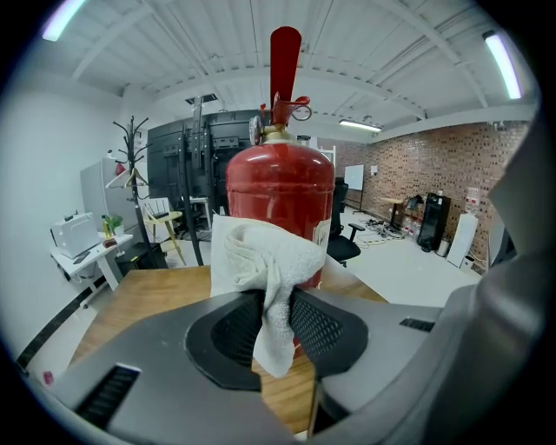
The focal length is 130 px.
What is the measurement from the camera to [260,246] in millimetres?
97

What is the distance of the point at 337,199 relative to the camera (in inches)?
60.31

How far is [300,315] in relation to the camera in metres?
0.081

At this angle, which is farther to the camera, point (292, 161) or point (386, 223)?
point (386, 223)

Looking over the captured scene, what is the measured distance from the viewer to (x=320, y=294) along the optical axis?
8.2 cm

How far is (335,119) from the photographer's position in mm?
2941

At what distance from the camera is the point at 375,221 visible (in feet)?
10.162

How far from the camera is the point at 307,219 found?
0.359 ft

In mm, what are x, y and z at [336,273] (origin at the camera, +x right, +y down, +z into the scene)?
(258, 228, 484)

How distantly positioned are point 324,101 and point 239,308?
363.6cm

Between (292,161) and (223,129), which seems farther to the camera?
(223,129)

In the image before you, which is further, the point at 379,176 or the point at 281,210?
the point at 379,176

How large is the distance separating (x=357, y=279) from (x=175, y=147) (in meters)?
1.419

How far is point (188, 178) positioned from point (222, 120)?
0.542 meters

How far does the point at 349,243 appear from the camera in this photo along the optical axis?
127.6cm

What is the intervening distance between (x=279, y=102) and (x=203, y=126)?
3.598 ft

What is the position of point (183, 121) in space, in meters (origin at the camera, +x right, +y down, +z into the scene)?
(-0.774, -0.835, 0.843)

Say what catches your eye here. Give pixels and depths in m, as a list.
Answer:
- cloth [264, 261]: 0.094 m
- extinguisher [281, 187]: 0.100 m
